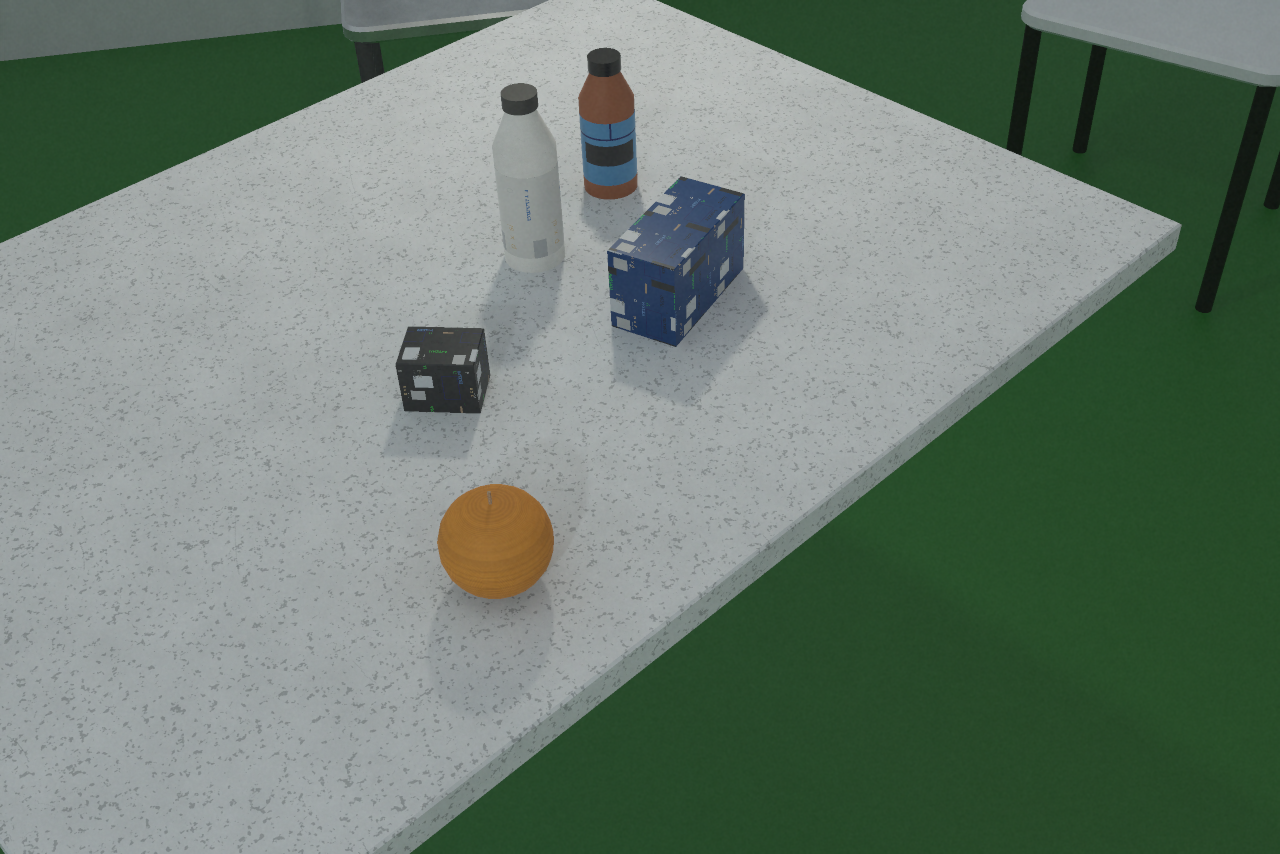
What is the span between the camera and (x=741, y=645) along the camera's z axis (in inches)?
77.27

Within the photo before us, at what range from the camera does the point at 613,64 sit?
1.260 meters

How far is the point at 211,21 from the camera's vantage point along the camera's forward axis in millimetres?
3352

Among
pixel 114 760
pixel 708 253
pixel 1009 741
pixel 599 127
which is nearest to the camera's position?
pixel 114 760

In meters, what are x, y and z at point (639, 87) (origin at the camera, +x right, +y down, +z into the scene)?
(-0.001, -0.354, 1.495)

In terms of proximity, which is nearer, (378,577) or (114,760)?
(114,760)

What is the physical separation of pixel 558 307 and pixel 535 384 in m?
0.102

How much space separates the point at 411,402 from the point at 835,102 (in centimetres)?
59.7

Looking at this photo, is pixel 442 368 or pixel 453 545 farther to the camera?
pixel 442 368

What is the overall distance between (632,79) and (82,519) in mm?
749

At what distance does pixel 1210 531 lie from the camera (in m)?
2.091

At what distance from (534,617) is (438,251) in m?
0.445

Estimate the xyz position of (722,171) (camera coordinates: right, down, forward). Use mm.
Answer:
(79, -244, 1368)

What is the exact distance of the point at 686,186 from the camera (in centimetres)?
120.7

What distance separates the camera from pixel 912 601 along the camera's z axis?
2.011 meters

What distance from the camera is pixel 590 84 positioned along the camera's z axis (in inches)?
50.21

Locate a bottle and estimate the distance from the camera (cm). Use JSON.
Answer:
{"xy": [607, 128], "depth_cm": 128.8}

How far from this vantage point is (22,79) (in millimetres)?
3255
